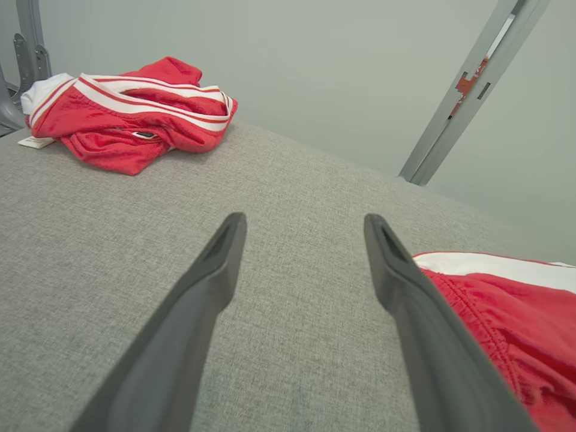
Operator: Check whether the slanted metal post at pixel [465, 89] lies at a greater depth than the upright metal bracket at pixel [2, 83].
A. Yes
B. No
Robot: B
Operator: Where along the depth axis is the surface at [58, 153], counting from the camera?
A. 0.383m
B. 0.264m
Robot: B
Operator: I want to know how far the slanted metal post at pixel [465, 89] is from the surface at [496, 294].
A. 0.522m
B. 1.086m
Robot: A
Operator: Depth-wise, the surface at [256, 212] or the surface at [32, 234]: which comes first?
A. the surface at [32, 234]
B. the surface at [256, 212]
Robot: A
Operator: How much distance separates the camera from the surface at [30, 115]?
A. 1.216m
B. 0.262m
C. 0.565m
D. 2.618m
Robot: B
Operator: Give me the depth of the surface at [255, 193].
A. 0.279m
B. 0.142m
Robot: A
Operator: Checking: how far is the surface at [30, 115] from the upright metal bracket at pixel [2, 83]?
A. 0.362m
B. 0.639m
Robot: B
